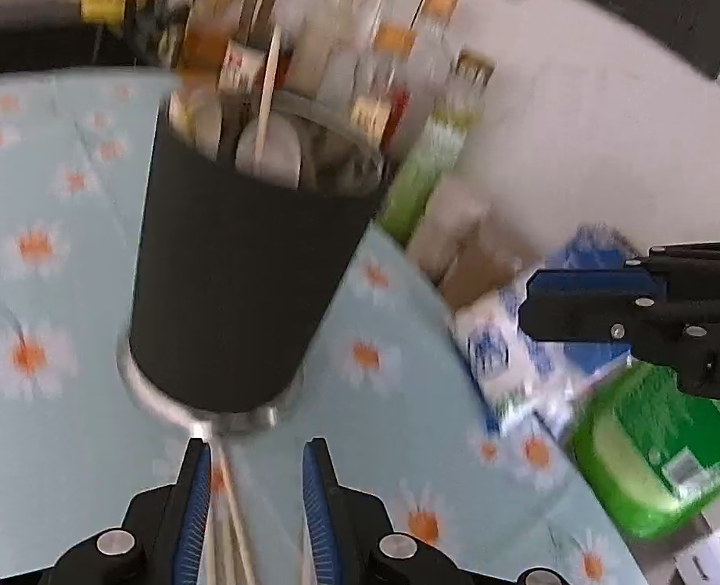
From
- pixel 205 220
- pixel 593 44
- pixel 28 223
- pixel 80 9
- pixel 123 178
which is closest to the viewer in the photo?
pixel 205 220

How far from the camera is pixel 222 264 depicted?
0.188 meters

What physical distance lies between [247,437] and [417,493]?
0.113 metres

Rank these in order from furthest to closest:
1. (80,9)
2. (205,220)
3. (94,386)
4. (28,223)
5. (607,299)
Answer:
(80,9) > (28,223) > (94,386) > (205,220) > (607,299)

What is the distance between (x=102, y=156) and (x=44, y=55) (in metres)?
0.658

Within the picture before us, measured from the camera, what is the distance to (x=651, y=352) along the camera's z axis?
0.454 ft

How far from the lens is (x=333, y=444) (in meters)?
0.287

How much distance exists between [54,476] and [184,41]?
63.8 centimetres

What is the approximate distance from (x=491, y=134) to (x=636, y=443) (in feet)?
1.007

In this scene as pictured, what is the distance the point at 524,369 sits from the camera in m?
0.368

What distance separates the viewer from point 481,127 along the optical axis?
0.455m

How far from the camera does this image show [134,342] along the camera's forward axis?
25.0cm

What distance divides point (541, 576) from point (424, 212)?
1.286 ft

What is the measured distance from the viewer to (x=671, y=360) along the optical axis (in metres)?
0.130

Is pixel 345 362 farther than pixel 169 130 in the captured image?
Yes

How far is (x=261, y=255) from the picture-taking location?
0.608 feet

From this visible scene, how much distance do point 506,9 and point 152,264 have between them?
16.10 inches

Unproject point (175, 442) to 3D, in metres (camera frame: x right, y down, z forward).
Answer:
(-0.101, 0.083, 0.244)

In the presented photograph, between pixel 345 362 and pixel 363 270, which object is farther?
pixel 363 270

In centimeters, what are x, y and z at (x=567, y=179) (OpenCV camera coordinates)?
(19.1, -10.3, 40.2)

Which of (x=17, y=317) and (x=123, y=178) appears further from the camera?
(x=123, y=178)

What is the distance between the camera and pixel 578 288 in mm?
183

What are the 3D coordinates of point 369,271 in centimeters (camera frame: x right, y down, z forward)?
(0.9, -1.9, 43.6)
